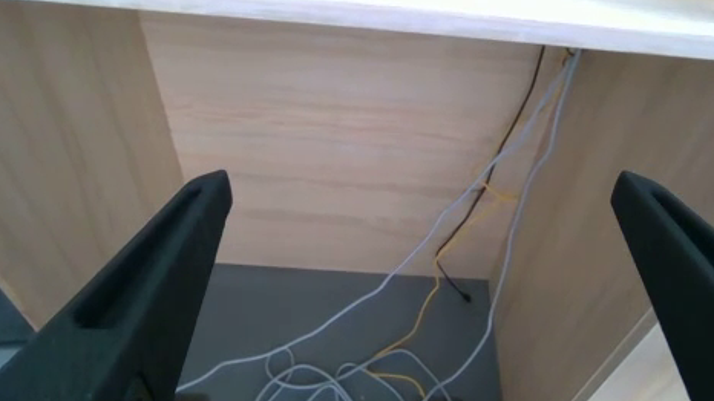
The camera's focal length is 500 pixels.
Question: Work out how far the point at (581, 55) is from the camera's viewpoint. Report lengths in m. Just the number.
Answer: 0.82

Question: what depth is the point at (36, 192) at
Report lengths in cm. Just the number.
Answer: 64

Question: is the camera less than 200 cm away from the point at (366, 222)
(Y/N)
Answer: Y

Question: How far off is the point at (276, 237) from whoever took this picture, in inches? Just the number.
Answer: 50

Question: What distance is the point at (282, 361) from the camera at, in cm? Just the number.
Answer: 119

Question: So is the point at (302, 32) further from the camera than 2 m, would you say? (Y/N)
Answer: N

